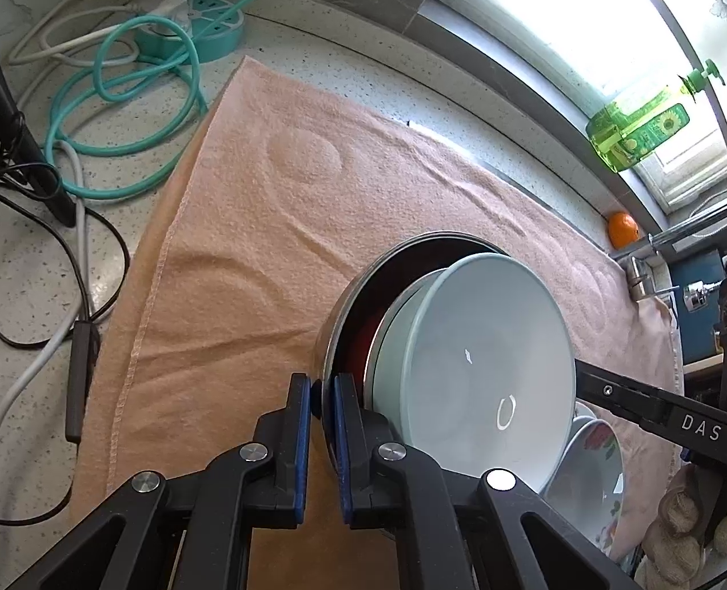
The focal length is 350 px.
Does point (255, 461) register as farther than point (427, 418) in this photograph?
No

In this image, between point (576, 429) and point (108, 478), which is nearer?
point (108, 478)

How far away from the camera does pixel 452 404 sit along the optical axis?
13.7 centimetres

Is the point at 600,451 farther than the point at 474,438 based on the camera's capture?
Yes

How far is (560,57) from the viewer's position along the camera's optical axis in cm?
41.3

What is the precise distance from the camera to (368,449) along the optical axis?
0.271ft

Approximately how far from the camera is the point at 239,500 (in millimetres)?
60

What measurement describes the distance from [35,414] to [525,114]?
0.610 meters

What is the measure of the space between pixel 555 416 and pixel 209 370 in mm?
175

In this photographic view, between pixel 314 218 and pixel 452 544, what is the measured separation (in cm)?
19.6

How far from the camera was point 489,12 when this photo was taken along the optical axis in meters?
0.372

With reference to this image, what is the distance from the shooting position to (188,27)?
228mm

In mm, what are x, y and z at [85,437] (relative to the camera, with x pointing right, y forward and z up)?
(-132, 120, -70)

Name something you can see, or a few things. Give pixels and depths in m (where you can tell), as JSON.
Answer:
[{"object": "peach towel", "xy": [272, 233], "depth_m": 0.199}, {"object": "steel bowl", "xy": [338, 313]}, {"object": "green soap bottle", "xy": [638, 124]}, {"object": "teal cable", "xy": [124, 101]}, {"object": "pale blue bowl", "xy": [490, 376], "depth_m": 0.150}]

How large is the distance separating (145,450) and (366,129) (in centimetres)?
27.3

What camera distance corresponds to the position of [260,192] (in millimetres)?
204

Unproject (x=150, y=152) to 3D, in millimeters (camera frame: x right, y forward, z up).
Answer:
(-157, 212, 109)

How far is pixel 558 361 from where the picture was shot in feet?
0.520
